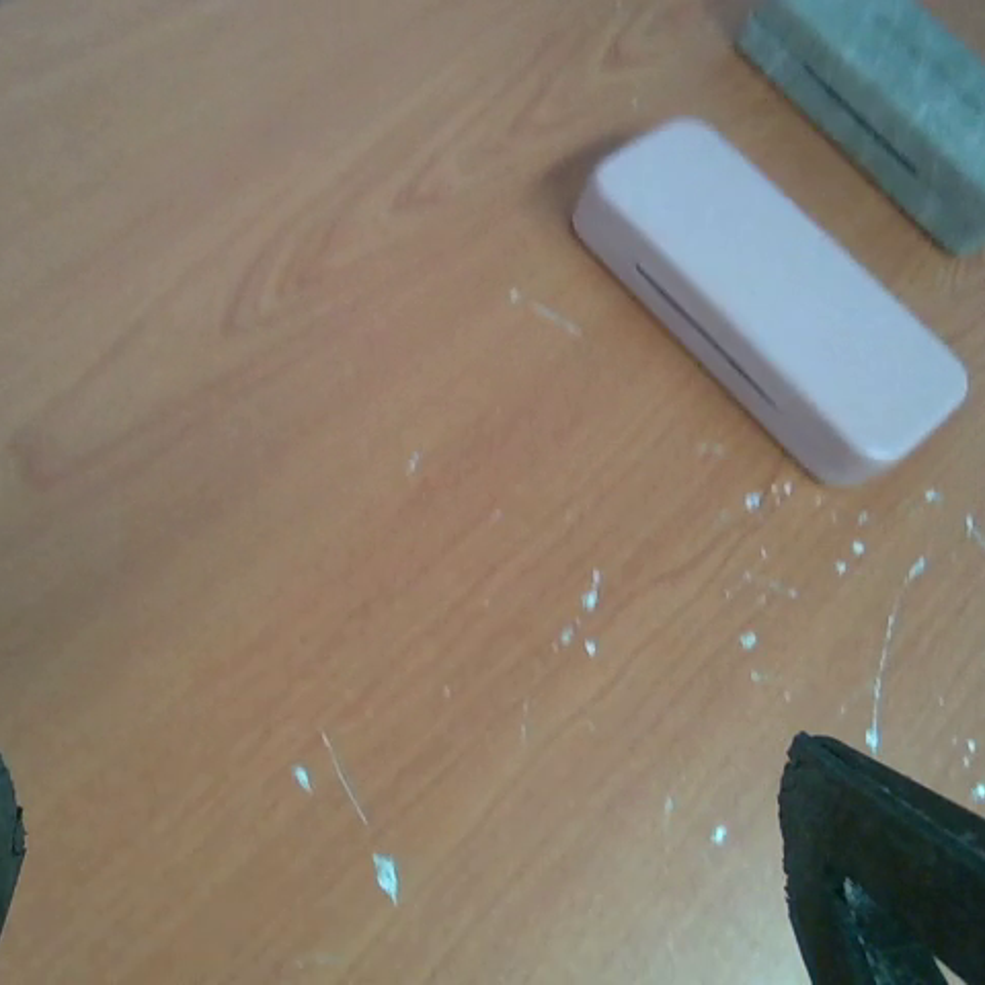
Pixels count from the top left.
how much do we shift the wrist sideways to center the fingers on the pink case located at (821, 353)
Report lengths in cm. Answer: 16.2 centimeters right.
Looking down the gripper's axis, how far ahead of the tips is the pink case located at (821, 353)? Report lengths in cm. Answer: 22.6 centimeters.
